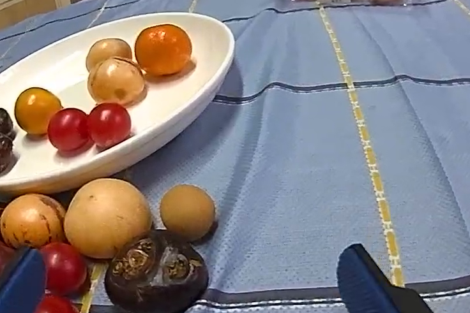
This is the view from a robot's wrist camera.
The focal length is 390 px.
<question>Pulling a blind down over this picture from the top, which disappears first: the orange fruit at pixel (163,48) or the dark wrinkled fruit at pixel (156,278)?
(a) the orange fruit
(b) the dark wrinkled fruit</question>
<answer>(a)</answer>
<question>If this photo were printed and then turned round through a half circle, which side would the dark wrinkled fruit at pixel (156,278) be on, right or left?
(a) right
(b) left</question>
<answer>(a)</answer>
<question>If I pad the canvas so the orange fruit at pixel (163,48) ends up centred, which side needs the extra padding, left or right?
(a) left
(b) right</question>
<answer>(a)</answer>
